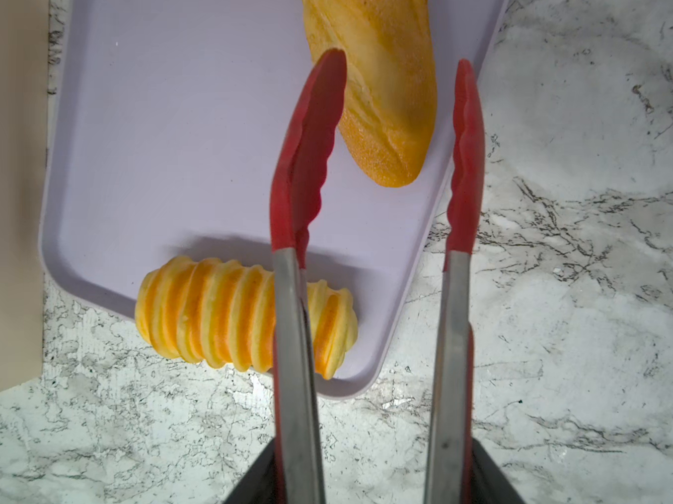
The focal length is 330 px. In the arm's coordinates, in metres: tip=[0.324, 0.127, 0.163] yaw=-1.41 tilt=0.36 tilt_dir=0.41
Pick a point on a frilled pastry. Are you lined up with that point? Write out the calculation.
Frilled pastry: at (205, 317)
Going straight down, the gripper lands at: (391, 317)
Error right in the image ≈ -0.112 m
Error up in the image ≈ 0.009 m
Image right, in the arm's axes = (cos(yaw), sin(yaw)) = (cos(-1.41), sin(-1.41)) = (0.160, -0.987)
Image up, in the arm's axes = (-sin(yaw), cos(yaw)) = (0.987, 0.160)
Move = error right × image right + error up × image up = -0.112 × (0.160, -0.987) + 0.009 × (0.987, 0.160) = (-0.009, 0.112) m
Goal = tip + move = (0.324, 0.127) + (-0.009, 0.112) = (0.315, 0.239) m
Length of the move = √((-0.009)² + 0.112²) = 0.112 m
Lined up (within 0.02 m)? 0.112 ≥ 0.02, so no
